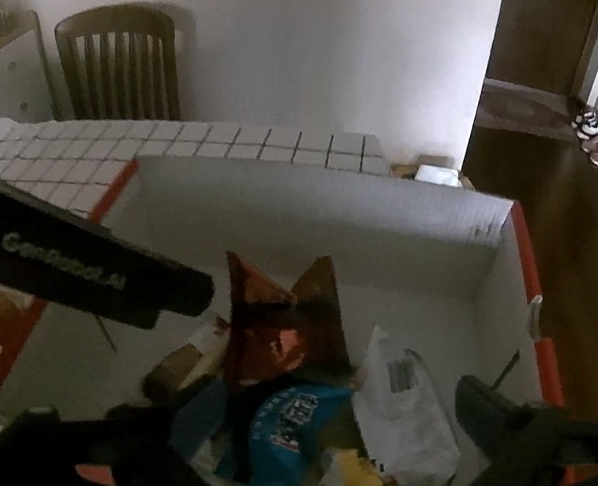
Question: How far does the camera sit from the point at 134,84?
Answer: 45.4 inches.

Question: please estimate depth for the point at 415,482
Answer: 7.9 inches.

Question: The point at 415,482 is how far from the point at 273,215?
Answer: 8.1 inches.

